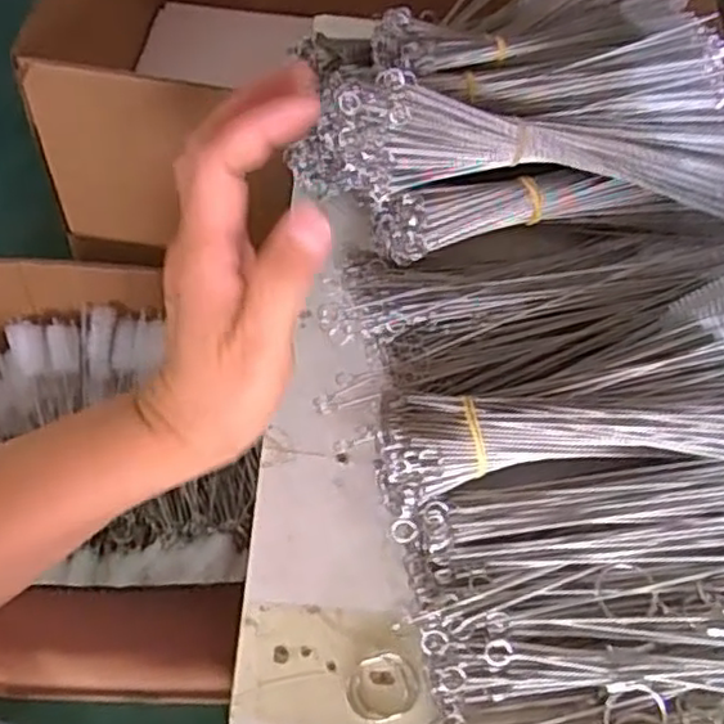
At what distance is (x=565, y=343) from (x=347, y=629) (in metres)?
0.165

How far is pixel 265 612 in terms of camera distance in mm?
343

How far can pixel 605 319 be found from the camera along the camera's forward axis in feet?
1.309

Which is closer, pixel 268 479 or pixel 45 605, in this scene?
pixel 268 479

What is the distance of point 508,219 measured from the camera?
434 mm

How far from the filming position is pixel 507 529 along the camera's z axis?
348 mm

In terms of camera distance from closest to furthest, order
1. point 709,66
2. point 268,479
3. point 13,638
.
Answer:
point 268,479, point 709,66, point 13,638

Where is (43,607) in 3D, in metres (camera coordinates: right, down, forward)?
(-0.248, 0.191, 0.643)

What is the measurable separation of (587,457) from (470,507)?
56mm

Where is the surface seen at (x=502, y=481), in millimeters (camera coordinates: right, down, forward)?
(61, 52, 362)

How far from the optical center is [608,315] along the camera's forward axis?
0.400 m

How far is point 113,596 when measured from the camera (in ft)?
2.071

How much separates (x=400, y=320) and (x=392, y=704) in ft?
0.553

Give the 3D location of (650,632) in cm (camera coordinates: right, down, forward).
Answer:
(11.5, 10.7, 32.8)

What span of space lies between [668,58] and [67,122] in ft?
1.642

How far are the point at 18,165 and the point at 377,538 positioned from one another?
128.7cm

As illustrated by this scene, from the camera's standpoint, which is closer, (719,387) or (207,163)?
(207,163)

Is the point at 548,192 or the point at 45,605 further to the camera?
the point at 45,605

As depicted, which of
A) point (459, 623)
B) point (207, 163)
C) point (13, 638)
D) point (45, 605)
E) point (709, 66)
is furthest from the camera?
point (13, 638)

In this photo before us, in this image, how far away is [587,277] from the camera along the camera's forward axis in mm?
409

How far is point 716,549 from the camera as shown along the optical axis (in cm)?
34.4

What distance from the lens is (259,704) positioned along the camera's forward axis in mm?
323

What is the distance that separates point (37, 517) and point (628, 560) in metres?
0.239
